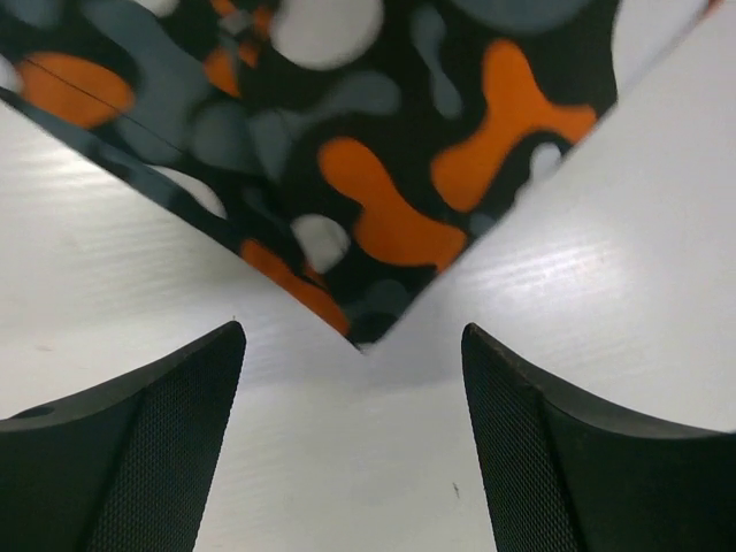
Lateral shift needed to align the end effector with the shorts at (380, 151)? Tell me briefly. -> Around 0.3 inches right.
How far in the gripper's pointing direction does the shorts at (380, 151) lie beyond the fingertips? Tell me briefly. -> Close to 1.0 inches.
